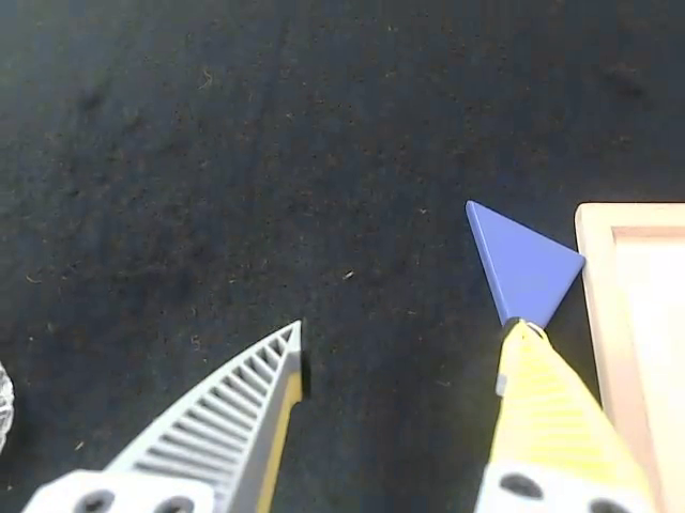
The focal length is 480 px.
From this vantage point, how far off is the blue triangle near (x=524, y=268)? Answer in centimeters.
Approx. 17.2cm
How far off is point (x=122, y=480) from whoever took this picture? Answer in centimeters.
Approx. 7.5cm
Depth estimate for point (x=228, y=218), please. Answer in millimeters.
Approx. 211mm
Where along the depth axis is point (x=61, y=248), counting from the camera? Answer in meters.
Approx. 0.215m
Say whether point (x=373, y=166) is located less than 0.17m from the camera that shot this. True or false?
False
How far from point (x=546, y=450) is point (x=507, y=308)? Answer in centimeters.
Approx. 8.2cm
